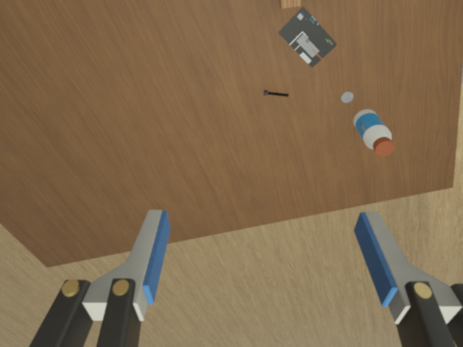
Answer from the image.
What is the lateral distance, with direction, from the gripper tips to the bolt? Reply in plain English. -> Best guess: 43 mm to the right.
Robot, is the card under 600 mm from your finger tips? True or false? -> True.
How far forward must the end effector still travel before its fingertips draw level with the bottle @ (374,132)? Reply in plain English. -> 344 mm more.
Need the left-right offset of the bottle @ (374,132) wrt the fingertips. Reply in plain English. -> Something like 217 mm to the right.
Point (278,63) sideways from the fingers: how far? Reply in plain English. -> About 60 mm to the right.
